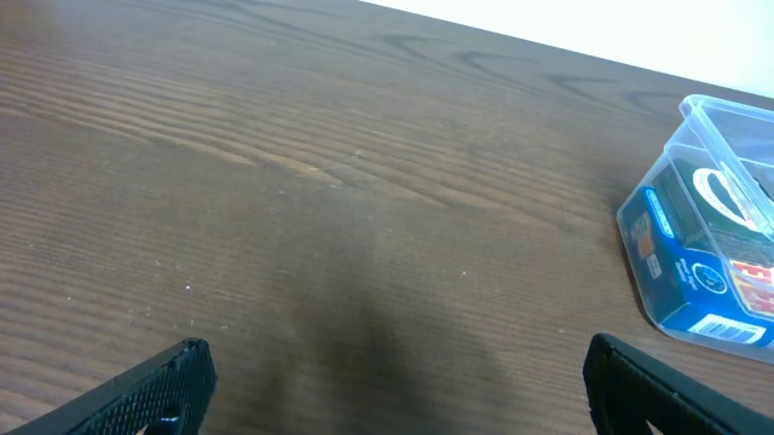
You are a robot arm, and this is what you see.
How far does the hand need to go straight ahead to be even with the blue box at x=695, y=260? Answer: Still 0.131 m.
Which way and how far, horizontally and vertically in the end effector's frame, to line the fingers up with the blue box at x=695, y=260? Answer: It's 0.187 m to the right and 0.055 m down in the gripper's frame.
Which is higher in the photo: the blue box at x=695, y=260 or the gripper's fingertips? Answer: In the photo, the blue box at x=695, y=260 appears higher than the gripper's fingertips.
